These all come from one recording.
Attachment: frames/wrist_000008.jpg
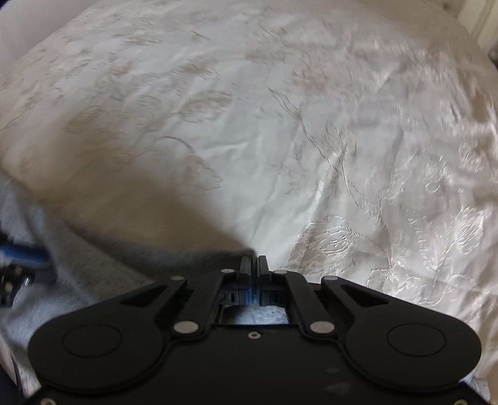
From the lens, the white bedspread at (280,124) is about 19.8 centimeters away.
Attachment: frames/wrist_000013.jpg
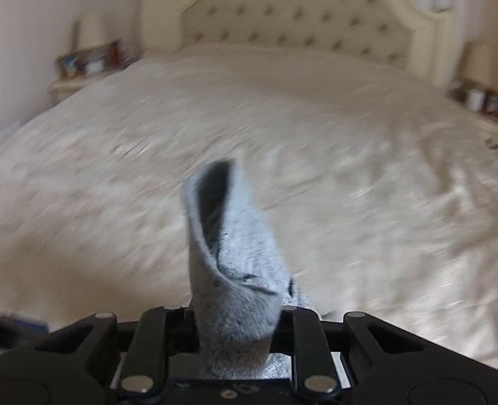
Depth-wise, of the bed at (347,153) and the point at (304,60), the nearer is the bed at (347,153).
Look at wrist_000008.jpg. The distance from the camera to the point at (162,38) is 27.0 centimeters.
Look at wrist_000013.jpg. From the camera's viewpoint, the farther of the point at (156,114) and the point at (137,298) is the point at (156,114).
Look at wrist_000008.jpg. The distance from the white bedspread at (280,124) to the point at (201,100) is 8.5 centimeters.
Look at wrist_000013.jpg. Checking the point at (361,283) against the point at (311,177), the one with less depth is the point at (361,283).
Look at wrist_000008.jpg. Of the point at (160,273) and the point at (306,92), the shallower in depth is the point at (160,273).
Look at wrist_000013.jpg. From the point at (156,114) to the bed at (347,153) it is 60.8 centimeters.
